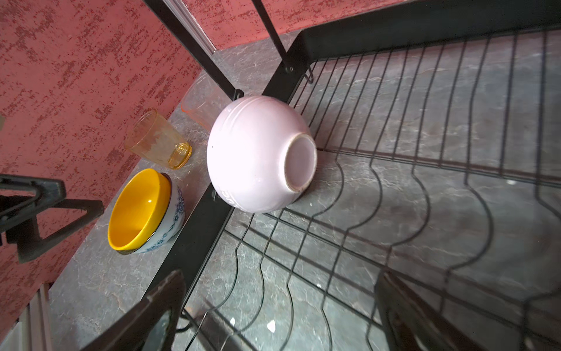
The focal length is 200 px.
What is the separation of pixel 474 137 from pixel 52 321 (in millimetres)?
700

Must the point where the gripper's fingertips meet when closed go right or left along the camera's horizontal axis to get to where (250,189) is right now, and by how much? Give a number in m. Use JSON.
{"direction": "left", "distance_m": 0.020}

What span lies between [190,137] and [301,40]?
30.3 cm

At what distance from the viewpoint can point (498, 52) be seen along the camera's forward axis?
19.9 centimetres

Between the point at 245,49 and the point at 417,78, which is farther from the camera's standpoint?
the point at 245,49

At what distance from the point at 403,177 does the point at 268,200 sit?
133 mm

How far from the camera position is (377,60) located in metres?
0.270

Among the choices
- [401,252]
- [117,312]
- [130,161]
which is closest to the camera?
[401,252]

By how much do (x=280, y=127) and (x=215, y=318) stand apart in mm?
209

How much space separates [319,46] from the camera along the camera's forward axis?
0.934 ft

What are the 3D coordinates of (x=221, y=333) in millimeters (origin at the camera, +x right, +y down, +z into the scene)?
(-59, 162, 209)

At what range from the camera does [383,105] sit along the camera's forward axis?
233 mm

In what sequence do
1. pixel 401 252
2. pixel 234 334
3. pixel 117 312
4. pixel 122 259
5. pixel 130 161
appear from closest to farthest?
pixel 401 252 → pixel 234 334 → pixel 117 312 → pixel 122 259 → pixel 130 161

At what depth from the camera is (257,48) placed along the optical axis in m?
0.493

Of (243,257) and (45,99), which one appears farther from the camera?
(45,99)

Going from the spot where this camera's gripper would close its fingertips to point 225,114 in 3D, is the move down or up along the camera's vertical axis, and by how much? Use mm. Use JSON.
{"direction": "up", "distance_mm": 97}

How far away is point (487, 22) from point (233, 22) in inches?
21.35

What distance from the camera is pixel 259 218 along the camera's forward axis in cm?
25.2

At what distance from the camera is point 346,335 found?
16.1 centimetres

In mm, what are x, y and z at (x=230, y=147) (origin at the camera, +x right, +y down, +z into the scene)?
(-37, -17, 158)

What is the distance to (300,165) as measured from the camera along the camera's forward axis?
0.579 ft

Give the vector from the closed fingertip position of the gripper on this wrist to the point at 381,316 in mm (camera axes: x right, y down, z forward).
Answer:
(47, 10, -7)

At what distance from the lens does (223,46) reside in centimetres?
63.7

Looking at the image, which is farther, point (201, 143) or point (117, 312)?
point (201, 143)

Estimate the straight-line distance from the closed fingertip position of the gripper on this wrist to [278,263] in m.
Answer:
0.110

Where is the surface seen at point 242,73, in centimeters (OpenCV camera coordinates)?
(-8.1, -21.4, 46.7)

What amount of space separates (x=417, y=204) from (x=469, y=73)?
0.146 meters
